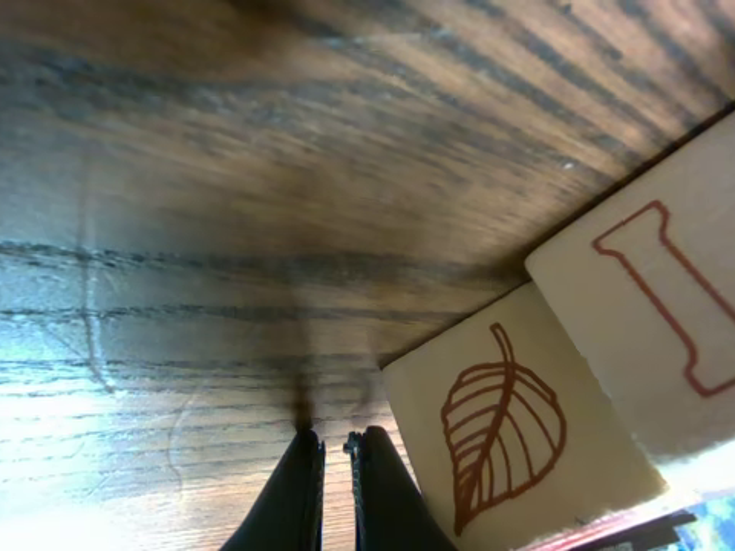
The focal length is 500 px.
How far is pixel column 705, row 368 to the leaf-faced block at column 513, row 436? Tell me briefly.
Roughly 2.4 centimeters in a straight line.
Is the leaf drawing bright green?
No, the leaf is drawn in reddish-brown lines.
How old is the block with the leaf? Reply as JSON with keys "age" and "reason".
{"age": null, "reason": "can't tell from a photo"}
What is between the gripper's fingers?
Nothing, they're empty
